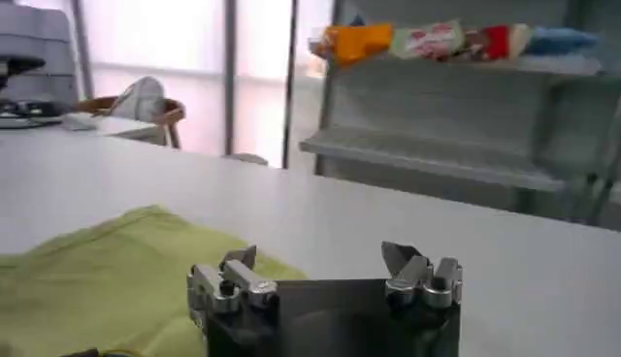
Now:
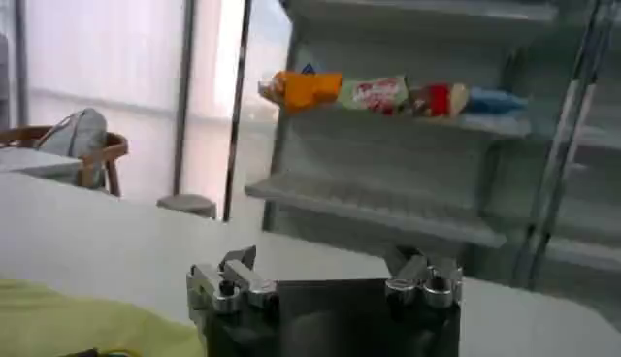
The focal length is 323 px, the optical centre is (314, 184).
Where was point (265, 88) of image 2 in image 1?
[315, 44]
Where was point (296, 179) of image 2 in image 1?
[346, 134]
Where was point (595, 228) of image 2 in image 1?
out of view
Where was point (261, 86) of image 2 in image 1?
[311, 42]
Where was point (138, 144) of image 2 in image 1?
[193, 107]
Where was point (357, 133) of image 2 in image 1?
[406, 84]
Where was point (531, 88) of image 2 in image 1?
[606, 20]
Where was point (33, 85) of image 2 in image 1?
[95, 60]
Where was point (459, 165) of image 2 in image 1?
[515, 111]
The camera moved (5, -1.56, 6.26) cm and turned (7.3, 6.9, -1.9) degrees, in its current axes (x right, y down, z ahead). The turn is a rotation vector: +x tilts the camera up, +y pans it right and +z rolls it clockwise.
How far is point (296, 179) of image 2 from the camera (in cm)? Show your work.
Same point in image 1: (346, 134)
Lens distortion: small
Corrected for the turn = (346, 134) rotated by (-7.3, -6.9, 1.9) degrees = (308, 176)
Shift in x = 308 - 296 = 12 px
Pixels from centre = 308 - 314 = -6 px
Depth = (focal length · move right - pixels from centre · move ahead) / shift = (323 · 5 - (-6) · 6.26) / 12 = (1615 - (-37.56)) / 12 = 1652.56 / 12 = 137.7 cm
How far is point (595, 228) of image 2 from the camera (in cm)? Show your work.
Same point in image 1: out of view, so can't triangulate
Depth ≈ 123.5 cm
